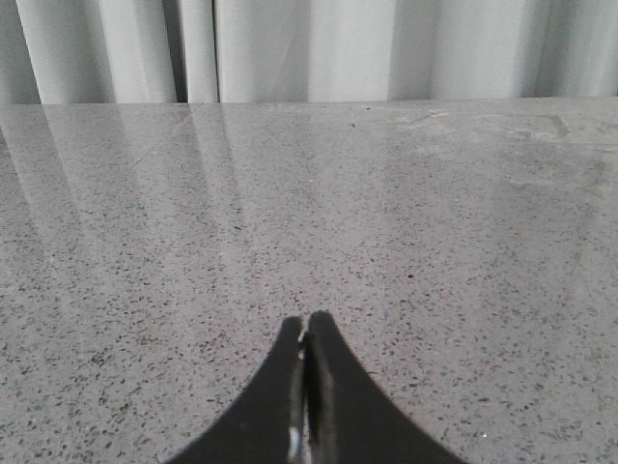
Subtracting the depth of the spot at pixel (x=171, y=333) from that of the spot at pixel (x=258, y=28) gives 0.380 m.
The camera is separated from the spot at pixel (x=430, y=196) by 0.371 m.
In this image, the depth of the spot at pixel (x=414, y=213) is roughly 0.348 m.
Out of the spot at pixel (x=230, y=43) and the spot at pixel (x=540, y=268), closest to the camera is the spot at pixel (x=540, y=268).
